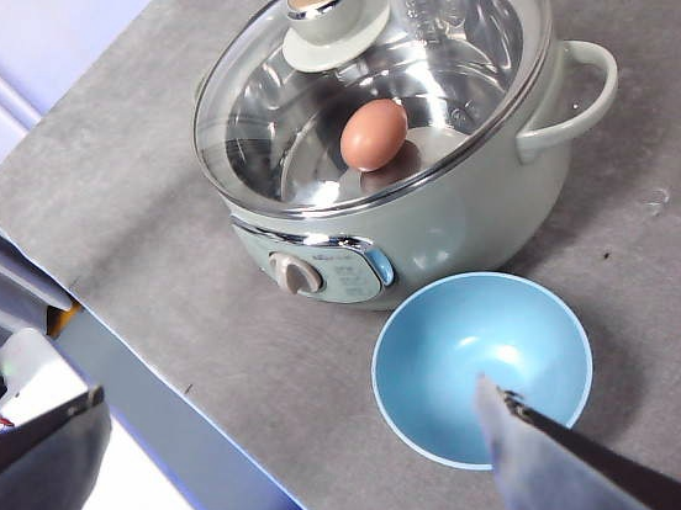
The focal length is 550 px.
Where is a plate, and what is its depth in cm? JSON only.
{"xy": [436, 357], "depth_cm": 37.3}
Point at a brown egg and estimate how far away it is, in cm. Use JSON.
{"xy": [374, 134], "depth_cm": 39.3}
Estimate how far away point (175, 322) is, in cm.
50.9
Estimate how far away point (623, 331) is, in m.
0.348
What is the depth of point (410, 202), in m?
0.306
